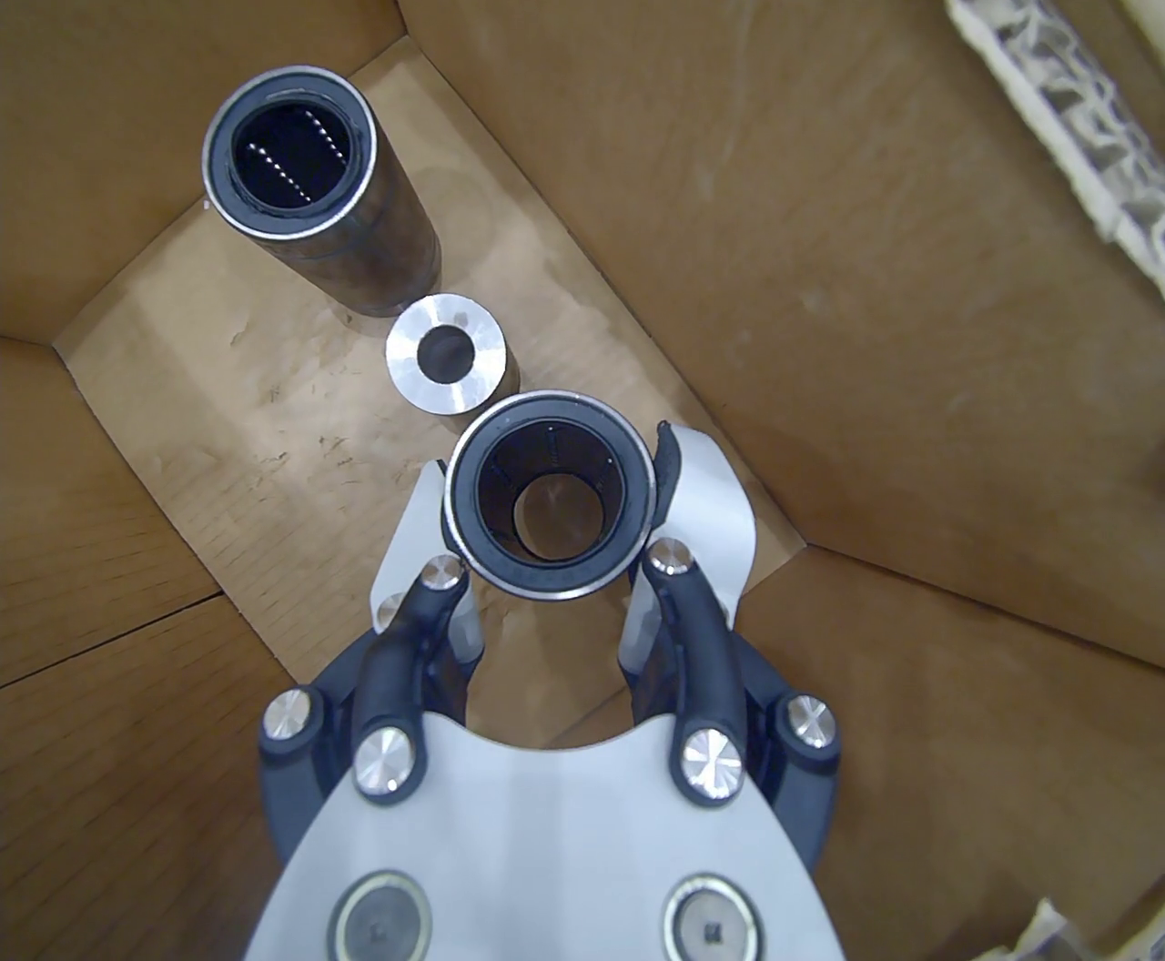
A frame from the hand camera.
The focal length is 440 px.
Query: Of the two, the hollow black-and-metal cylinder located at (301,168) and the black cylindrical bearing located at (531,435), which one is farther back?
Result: the hollow black-and-metal cylinder
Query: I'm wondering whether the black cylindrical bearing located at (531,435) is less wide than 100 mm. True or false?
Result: true
